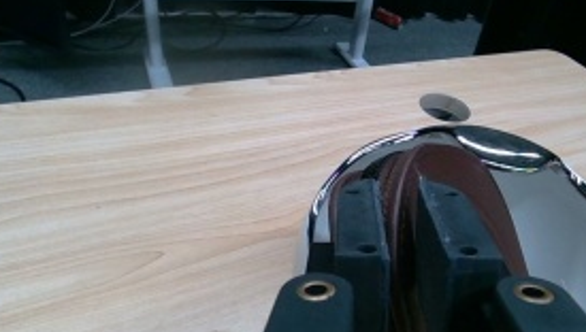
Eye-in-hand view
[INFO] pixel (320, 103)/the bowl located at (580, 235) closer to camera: the bowl located at (580, 235)
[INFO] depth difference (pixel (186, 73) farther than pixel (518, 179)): 57.8 inches
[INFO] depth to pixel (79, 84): 62.5 inches
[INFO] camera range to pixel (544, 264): 8.1 inches
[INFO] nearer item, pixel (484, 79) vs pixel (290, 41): pixel (484, 79)
